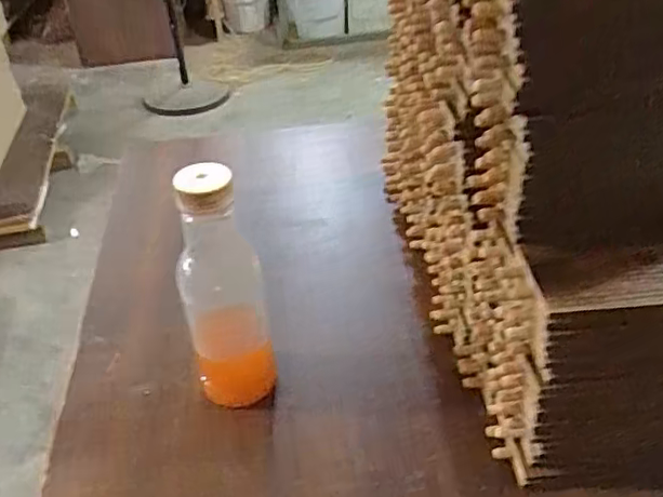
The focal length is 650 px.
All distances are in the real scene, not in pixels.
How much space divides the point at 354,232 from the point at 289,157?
162 millimetres

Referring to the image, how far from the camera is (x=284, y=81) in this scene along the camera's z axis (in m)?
2.622

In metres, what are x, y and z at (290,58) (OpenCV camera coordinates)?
(-0.171, -0.790, 2.692)

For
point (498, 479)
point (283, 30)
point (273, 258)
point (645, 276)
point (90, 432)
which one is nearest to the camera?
point (645, 276)

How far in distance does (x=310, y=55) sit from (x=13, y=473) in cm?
192.1

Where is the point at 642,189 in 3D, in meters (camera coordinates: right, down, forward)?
(0.192, -0.036, 0.398)

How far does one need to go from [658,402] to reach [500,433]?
0.113 metres

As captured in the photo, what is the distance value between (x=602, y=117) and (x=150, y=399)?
40.5cm

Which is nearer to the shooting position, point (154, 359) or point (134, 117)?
point (154, 359)

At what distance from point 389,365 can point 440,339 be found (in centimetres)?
5.2

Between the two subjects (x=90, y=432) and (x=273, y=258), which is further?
(x=273, y=258)

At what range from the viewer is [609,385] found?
41.5cm

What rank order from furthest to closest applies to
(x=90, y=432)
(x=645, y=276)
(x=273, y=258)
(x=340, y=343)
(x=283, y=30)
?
(x=283, y=30) → (x=273, y=258) → (x=340, y=343) → (x=90, y=432) → (x=645, y=276)

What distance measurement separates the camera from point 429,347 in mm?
584

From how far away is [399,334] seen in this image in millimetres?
602

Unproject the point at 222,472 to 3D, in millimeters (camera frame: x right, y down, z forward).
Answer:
(-83, 170, 490)

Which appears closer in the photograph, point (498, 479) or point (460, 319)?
point (498, 479)

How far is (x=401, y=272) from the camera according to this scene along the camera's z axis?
66.0cm

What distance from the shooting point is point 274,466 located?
19.46 inches

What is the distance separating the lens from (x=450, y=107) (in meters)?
0.441

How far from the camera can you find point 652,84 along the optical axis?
371 mm

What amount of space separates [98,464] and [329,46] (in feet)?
7.686

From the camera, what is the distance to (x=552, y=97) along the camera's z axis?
1.198 ft
